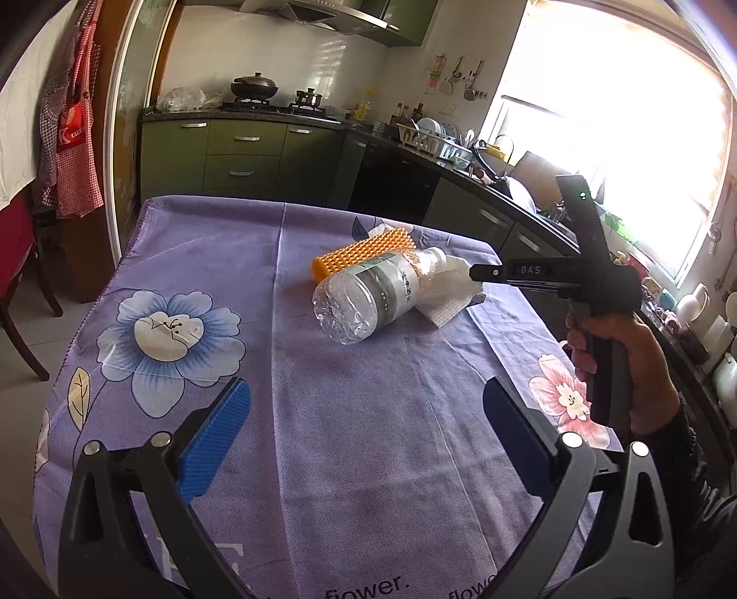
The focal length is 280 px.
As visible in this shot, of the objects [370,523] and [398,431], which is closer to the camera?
[370,523]

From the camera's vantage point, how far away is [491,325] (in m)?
0.366

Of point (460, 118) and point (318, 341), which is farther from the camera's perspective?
point (460, 118)

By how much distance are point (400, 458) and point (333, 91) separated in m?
2.476

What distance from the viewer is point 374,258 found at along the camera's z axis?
285 millimetres

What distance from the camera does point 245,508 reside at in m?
0.128

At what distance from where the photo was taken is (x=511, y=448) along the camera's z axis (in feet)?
0.262

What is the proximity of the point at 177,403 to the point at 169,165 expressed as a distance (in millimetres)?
1649

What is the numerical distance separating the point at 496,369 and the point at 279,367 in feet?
0.771

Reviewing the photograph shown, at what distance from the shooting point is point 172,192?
129.0 cm

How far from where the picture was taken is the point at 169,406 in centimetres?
15.9

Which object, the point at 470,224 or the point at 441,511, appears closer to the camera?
the point at 441,511

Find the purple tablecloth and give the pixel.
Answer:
(369, 415)

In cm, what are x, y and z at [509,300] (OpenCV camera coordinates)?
(24.8, -0.3, 44.6)

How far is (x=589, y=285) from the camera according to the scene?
0.561 feet

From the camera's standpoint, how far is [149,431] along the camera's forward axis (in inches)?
5.44

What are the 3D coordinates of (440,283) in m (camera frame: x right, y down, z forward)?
(0.085, -0.021, 0.316)

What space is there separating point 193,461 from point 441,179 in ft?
4.161
